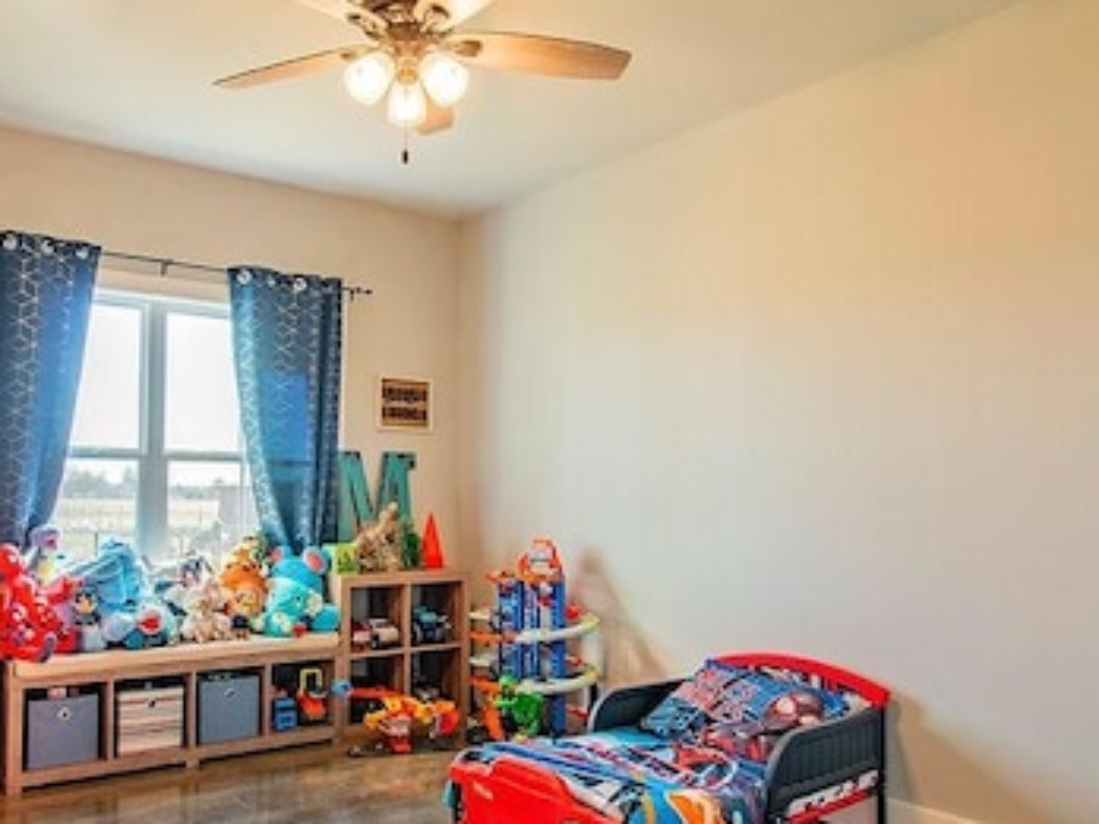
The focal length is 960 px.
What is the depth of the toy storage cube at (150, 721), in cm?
396.3
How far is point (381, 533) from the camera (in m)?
4.81
